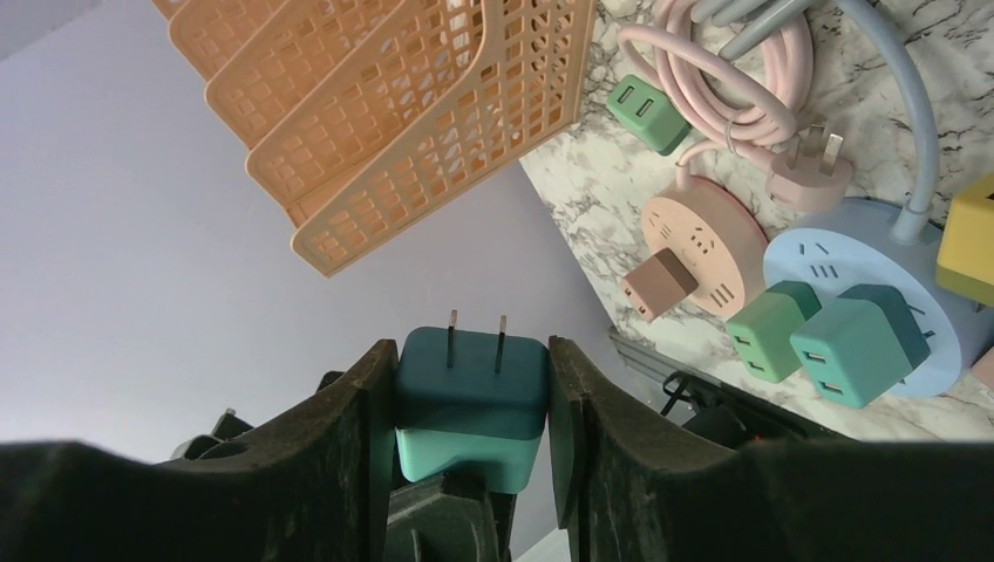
(1) With the camera looking straight north, which compass direction, east or west, leads from the green adapter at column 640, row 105 toward the teal plug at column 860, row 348?
Solution: east
(2) If this photo were rotated 180 degrees, which side of the green adapter would the teal plug be on: right or left?
Solution: left
